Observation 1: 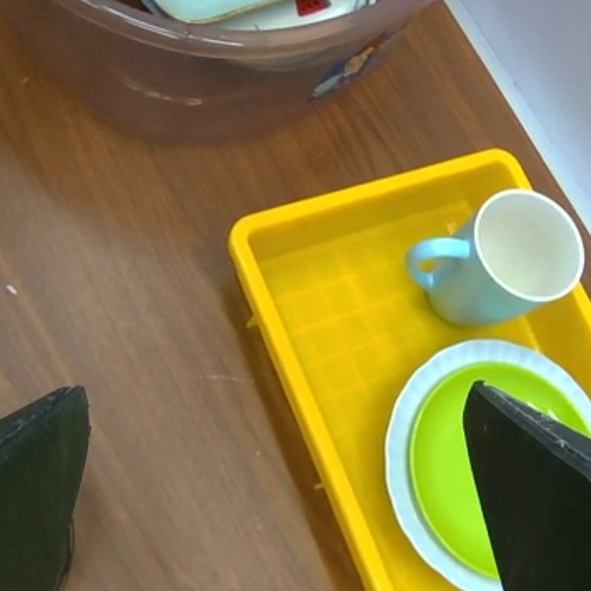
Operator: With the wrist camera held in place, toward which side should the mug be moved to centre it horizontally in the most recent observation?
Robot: Left
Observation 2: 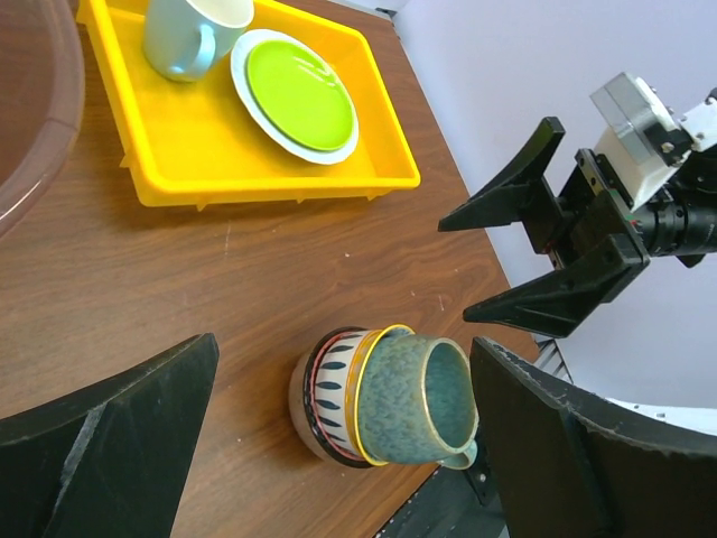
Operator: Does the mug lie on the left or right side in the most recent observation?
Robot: Left
